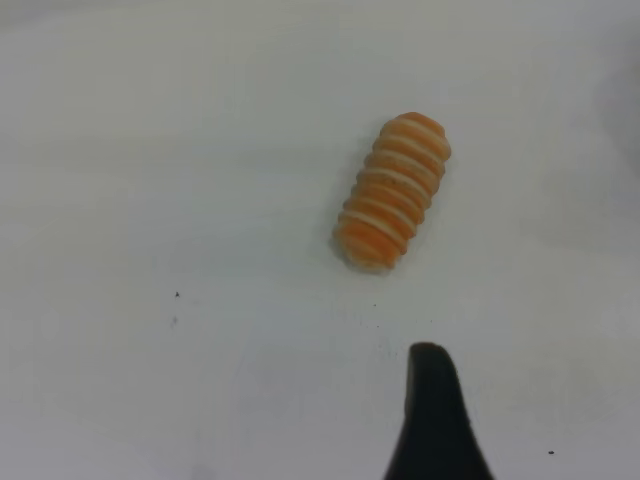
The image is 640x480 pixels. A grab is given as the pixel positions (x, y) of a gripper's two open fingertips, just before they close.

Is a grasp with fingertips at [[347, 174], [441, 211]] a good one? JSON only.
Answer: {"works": true}

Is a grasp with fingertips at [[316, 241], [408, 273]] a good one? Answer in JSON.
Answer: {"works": false, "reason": "slips"}

